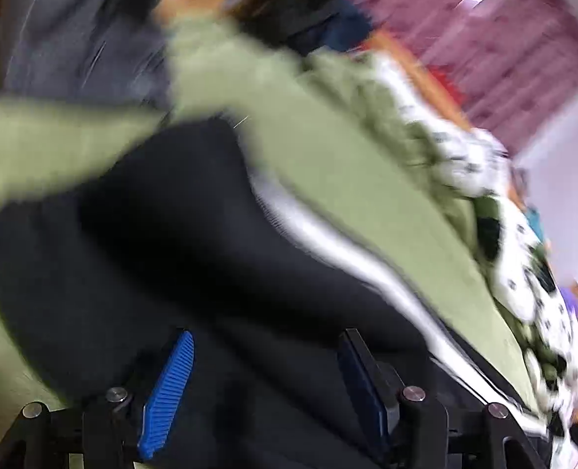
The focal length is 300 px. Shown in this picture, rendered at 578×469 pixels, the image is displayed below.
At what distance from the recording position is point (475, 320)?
0.492 metres

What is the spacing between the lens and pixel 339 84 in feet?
2.250

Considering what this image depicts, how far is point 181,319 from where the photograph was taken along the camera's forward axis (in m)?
0.136

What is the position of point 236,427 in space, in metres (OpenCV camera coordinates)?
(-0.023, 0.090, 0.121)

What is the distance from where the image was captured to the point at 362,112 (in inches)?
27.95

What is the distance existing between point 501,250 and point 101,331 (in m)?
0.951

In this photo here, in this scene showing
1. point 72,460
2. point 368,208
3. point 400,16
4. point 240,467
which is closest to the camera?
point 72,460

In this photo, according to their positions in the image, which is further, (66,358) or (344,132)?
(344,132)

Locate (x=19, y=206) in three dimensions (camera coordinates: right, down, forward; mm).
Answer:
(-134, -18, 108)

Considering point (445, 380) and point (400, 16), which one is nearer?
point (445, 380)

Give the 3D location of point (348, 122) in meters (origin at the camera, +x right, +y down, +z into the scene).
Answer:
(0.142, -0.264, 0.674)

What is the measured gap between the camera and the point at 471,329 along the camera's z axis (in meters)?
0.446

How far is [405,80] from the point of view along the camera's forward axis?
874 millimetres

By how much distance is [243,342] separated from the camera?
145 millimetres

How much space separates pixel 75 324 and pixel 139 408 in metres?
0.066

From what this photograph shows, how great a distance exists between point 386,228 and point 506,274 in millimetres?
600

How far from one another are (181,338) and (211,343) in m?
0.041

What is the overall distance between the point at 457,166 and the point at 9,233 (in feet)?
2.778

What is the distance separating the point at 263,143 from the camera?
329 mm

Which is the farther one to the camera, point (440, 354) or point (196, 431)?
point (440, 354)

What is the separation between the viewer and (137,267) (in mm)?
135

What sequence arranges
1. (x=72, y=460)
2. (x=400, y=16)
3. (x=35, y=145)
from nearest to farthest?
(x=72, y=460) < (x=35, y=145) < (x=400, y=16)

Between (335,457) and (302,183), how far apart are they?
0.860 feet
